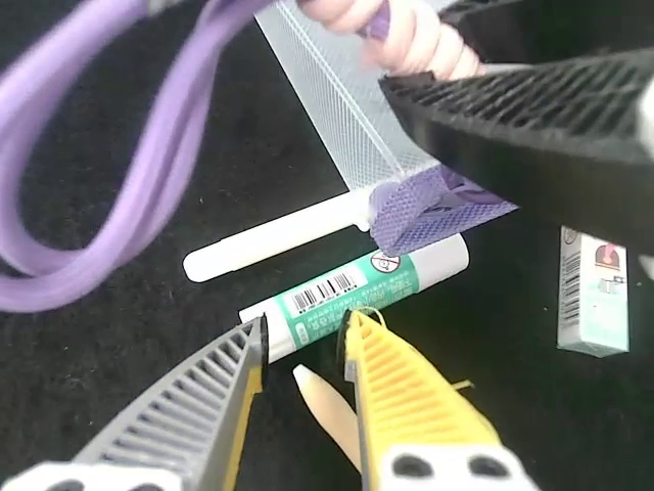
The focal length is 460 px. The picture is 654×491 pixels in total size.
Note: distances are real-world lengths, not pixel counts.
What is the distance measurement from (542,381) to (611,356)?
0.031m

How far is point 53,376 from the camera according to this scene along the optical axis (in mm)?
180

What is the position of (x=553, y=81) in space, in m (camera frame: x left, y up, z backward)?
(-0.044, 0.032, -0.089)

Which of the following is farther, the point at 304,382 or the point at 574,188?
the point at 304,382

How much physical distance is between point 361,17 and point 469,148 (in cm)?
4.5

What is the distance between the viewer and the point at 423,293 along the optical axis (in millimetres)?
198

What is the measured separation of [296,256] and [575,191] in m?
0.139

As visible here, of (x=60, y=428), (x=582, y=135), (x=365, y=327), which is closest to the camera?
(x=582, y=135)

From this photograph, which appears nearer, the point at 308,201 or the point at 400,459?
the point at 400,459

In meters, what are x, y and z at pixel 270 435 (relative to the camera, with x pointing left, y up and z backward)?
(0.021, -0.072, -0.176)

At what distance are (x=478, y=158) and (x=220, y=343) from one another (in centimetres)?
7.3

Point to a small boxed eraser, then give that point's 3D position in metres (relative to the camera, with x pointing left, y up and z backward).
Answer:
(593, 292), at (-0.106, -0.018, -0.185)

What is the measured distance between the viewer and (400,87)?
12.7 cm

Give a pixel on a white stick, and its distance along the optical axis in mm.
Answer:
(276, 237), 190 mm

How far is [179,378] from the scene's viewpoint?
0.099 meters

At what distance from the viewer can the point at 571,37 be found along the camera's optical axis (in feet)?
0.361

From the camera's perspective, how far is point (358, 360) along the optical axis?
108mm

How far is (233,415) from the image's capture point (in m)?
0.099

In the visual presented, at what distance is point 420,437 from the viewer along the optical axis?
0.081 m

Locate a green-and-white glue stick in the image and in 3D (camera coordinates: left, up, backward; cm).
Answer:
(353, 294), at (-1.1, -1.9, -18.3)
